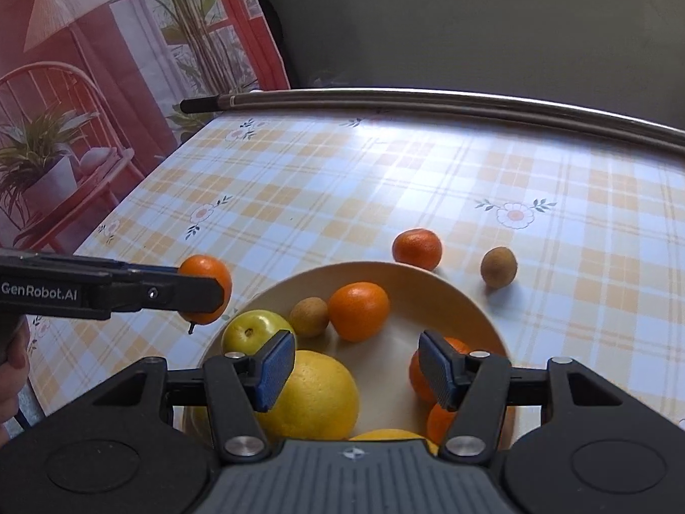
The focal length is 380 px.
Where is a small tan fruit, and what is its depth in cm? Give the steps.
Position in the image: (498, 268)
Edge pixels: (490, 250), (507, 285)
Span in pixels = sqrt((507 - 490)**2 + (285 - 250)**2) = 39 px
Physical span ~ 2.5 cm
Depth = focal length * physical span / span in pixels = 380 * 2.5 / 39 = 24.4 cm
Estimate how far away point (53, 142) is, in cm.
60.0
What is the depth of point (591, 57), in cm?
98.9
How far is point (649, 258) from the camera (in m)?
0.217
